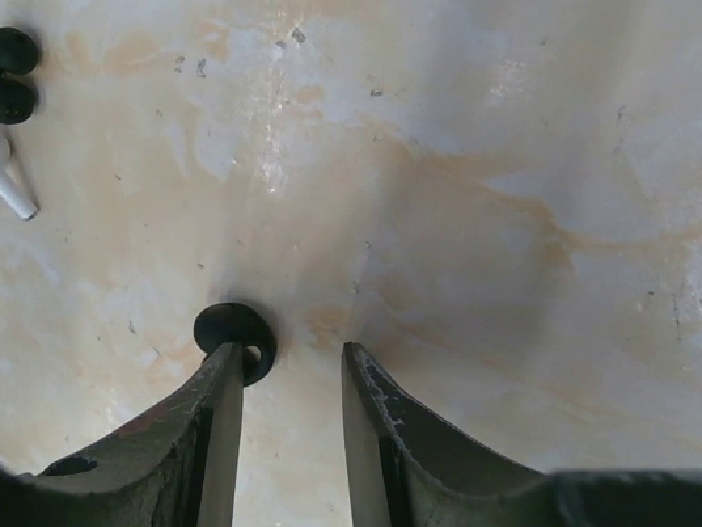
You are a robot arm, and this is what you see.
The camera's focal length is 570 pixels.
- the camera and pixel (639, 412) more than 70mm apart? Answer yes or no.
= Yes.
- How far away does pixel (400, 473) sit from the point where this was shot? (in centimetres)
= 7.2
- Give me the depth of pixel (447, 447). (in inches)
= 3.3
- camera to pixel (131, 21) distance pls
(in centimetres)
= 14.4
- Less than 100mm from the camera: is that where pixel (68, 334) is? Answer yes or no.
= No.
